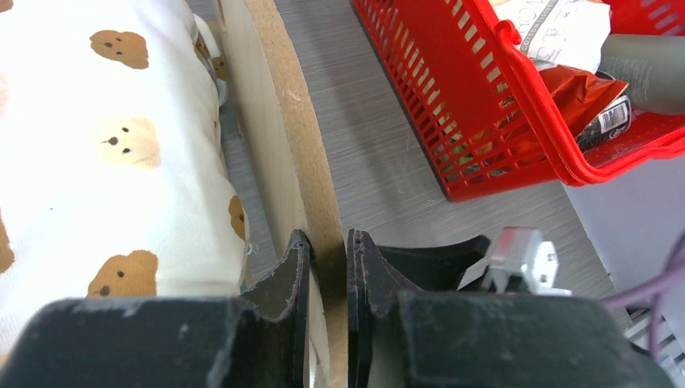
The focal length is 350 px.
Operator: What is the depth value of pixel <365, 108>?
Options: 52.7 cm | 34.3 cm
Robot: 52.7 cm
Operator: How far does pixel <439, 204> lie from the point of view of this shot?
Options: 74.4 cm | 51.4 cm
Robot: 51.4 cm
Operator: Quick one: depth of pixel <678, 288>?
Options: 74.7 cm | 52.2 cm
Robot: 52.2 cm
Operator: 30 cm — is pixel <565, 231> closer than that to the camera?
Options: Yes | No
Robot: No
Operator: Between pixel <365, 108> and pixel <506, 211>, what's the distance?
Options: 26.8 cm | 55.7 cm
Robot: 26.8 cm
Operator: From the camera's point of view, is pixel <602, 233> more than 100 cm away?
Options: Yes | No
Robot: No
